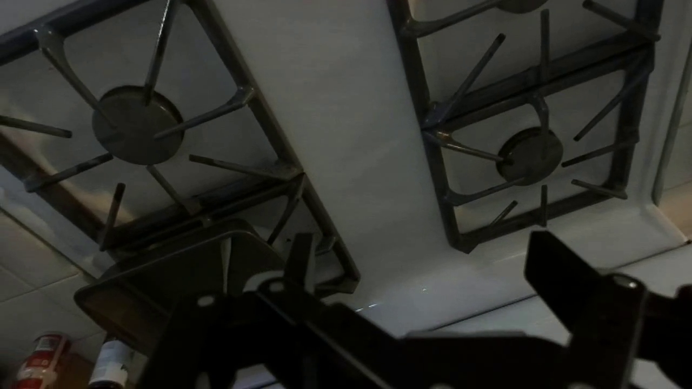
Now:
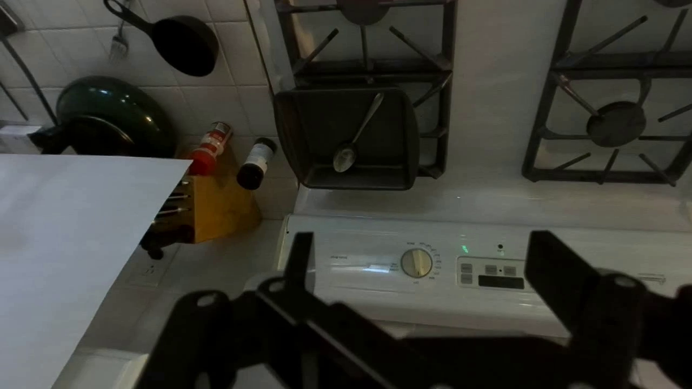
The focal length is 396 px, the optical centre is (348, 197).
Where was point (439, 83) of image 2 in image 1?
[295, 192]
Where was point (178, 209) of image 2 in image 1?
out of view
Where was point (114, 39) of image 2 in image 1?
out of view
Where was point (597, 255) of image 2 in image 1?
hidden
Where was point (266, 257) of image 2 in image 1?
out of view
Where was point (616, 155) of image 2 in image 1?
[546, 192]
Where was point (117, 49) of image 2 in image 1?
out of view
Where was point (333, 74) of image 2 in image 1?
[155, 231]
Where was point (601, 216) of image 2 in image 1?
hidden
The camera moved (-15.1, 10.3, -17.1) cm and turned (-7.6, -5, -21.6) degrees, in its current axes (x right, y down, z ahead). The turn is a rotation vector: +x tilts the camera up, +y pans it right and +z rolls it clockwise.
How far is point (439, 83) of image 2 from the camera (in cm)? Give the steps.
In image 1: (295, 192)
Lens distortion: small
Corrected for the turn = (295, 192) rotated by (7.6, 5, 21.6) degrees = (344, 128)
Shift in x = 344 - 439 = -95 px
Pixels from centre = 344 - 348 = -4 px
Depth = (focal length * move right - pixels from centre * move ahead) / shift = (396 * (-15.1) - (-4) * (-17.1)) / (-95) = (-5979.6 - 68.4) / (-95) = -6048 / (-95) = 63.7 cm
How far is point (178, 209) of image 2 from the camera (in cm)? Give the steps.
In image 1: out of view, so can't triangulate
Depth by eye ~ 67.9 cm
